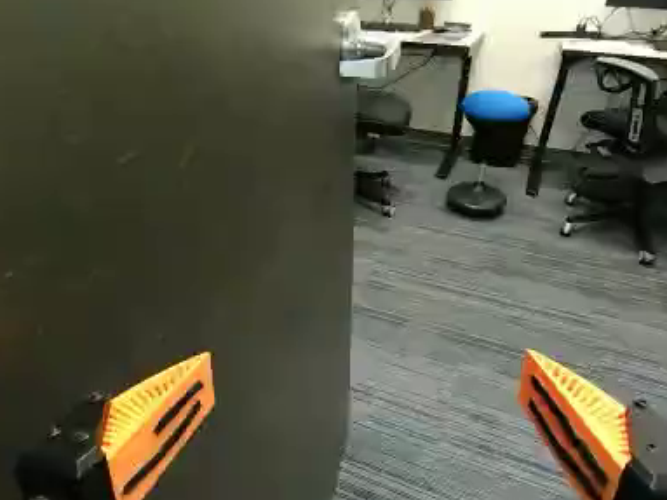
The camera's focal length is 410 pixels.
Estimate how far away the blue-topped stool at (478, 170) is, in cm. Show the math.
Actual size: about 62.3 cm
Opposite edges: (464, 215), (504, 90)
Size in the image = sqrt((504 - 464)^2 + (215 - 90)^2) = 131 px
Depth = focal length * actual size / size in the image = 410 * 62.3 / 131 = 195.0 cm
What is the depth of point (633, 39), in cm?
227.2
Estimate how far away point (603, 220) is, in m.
2.248
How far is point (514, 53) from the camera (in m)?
2.643
